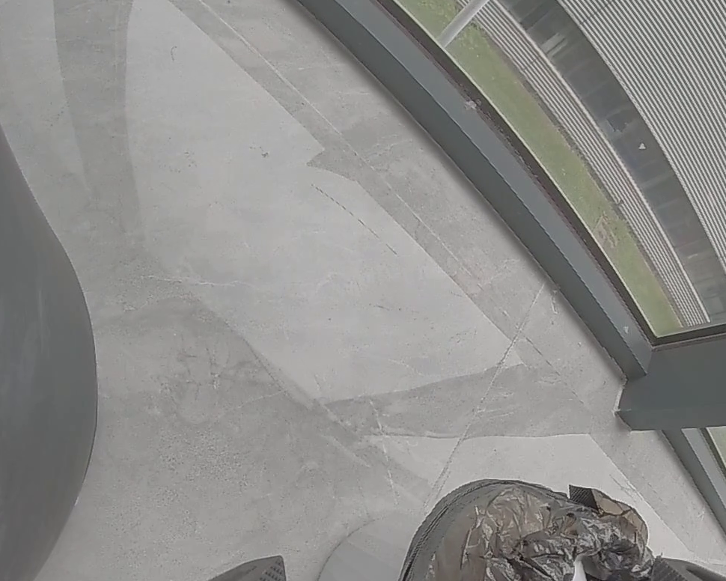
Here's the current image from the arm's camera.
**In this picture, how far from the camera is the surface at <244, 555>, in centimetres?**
The surface at <244, 555> sits about 29.7 centimetres away.

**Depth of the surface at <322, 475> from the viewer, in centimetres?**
Estimated at 34.7 centimetres.

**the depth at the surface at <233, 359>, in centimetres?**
Depth: 34.9 centimetres.

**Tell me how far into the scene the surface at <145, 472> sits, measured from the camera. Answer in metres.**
The depth is 0.291 metres.

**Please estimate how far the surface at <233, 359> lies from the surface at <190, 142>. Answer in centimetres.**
Just about 21.5 centimetres.

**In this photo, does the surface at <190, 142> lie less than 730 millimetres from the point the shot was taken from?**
Yes

